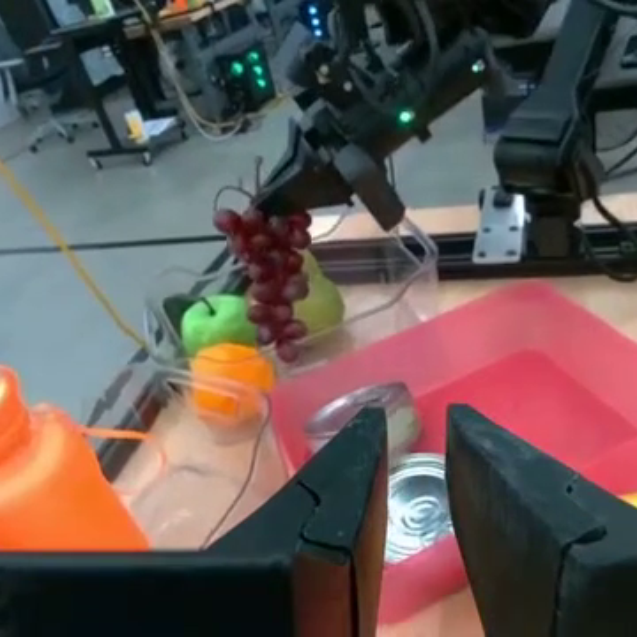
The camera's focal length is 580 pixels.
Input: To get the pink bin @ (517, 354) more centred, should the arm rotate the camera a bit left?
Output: no
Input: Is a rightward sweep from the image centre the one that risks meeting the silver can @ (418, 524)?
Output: yes
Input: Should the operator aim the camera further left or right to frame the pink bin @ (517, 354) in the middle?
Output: right
